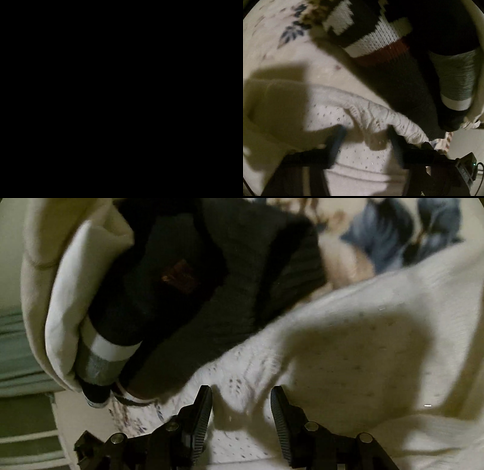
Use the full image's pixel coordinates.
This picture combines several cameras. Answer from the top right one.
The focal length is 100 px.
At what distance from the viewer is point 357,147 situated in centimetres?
11.9

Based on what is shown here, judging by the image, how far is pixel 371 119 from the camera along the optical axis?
11.3 cm

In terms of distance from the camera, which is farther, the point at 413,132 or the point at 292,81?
the point at 413,132

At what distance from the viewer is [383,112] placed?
0.118 meters

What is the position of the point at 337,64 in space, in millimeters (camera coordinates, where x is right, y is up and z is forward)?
(-32, 41, 118)

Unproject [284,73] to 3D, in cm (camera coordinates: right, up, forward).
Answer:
(-9.3, 2.9, 9.1)

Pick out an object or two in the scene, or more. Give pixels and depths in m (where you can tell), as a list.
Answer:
- white band [457, 104]
- floral bedspread [274, 29]
- green light [474, 164]
- white knitted garment [364, 161]: 0.121 m

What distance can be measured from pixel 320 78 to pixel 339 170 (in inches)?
4.60

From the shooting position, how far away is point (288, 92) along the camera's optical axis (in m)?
0.088

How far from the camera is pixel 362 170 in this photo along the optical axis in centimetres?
11.7

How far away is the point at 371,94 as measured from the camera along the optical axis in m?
0.138

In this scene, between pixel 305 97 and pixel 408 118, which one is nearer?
pixel 305 97

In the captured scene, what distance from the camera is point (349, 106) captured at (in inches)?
4.32

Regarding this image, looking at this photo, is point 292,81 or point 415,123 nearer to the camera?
point 292,81

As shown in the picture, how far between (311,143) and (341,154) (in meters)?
0.040

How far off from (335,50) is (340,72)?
3.1cm

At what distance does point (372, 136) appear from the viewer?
0.118 m

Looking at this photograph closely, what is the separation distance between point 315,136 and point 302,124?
0.020 m
